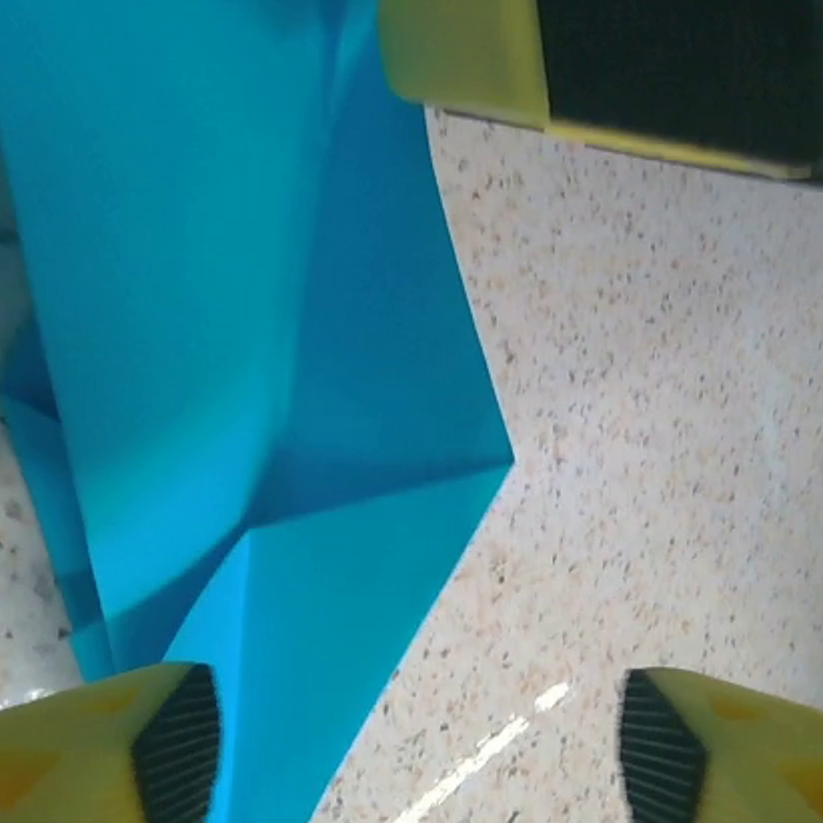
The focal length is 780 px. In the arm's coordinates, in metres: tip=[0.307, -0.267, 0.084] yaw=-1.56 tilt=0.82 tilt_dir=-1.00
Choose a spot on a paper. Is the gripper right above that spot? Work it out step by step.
Paper: pixel (229, 277)
Going straight down, the gripper lands at: (170, 578)
Error right in the image ≈ 0.012 m
Error up in the image ≈ 0.056 m
Image right, in the arm's axes = (cos(yaw), sin(yaw)) = (cos(-1.56), sin(-1.56)) = (0.011, -1.000)
Image up, in the arm's axes = (-sin(yaw), cos(yaw)) = (1.000, 0.011)
Move = error right × image right + error up × image up = 0.012 × (0.011, -1.000) + 0.056 × (1.000, 0.011) = (0.056, -0.011) m
Target = tip + move = (0.307, -0.267) + (0.056, -0.011) = (0.363, -0.278) m
Distance to move = √(0.056² + (-0.011)²) = 0.057 m
Lined up (within 0.02 m)? 0.057 ≥ 0.02, so no
